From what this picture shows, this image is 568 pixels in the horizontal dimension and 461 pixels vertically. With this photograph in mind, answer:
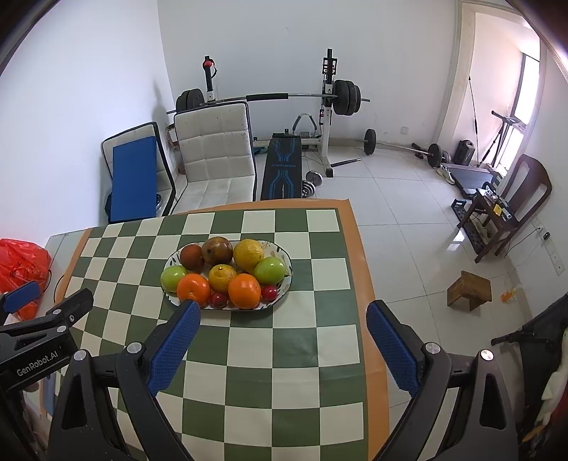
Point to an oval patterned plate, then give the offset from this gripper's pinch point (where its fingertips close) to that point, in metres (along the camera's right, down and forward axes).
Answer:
(287, 261), offset (0.009, 0.004, 0.310)

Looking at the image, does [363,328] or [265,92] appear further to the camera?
[265,92]

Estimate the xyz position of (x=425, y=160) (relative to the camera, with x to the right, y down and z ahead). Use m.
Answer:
(1.790, -1.014, 2.178)

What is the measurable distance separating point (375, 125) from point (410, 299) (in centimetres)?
190.6

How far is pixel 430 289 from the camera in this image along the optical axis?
1155mm

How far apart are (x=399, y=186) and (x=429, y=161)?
870 mm

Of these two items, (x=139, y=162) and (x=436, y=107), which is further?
(x=436, y=107)

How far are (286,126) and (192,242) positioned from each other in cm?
193.7

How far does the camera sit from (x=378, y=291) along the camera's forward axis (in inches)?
46.46

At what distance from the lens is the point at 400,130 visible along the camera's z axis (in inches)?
81.19

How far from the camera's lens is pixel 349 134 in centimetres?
216.4

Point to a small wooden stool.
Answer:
(468, 289)

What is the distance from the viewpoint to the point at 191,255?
0.416m

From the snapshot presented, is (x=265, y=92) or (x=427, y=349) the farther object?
(x=265, y=92)

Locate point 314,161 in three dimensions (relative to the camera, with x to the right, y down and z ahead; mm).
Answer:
(320, -793, 2058)

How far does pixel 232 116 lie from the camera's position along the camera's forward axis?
0.933 metres

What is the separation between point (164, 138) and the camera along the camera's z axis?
1.665 meters

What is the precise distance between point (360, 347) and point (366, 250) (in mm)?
1109

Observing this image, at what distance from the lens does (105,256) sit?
485 millimetres
